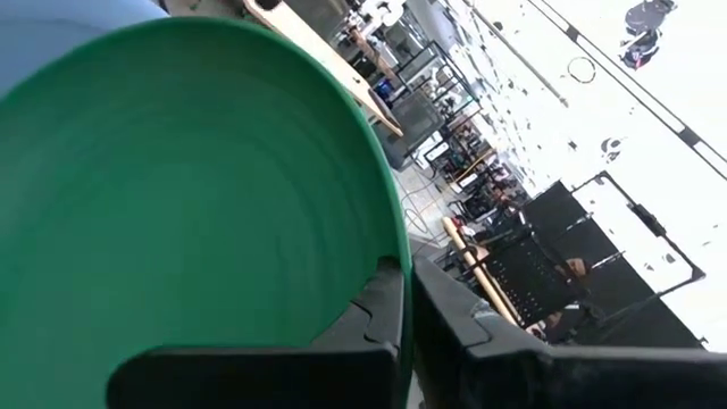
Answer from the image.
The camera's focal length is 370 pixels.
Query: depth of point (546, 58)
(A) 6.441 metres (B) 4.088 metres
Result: (B) 4.088 metres
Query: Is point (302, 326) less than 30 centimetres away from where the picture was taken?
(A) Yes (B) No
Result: (A) Yes
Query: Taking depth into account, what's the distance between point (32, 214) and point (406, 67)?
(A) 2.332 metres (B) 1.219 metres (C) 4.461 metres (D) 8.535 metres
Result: (C) 4.461 metres
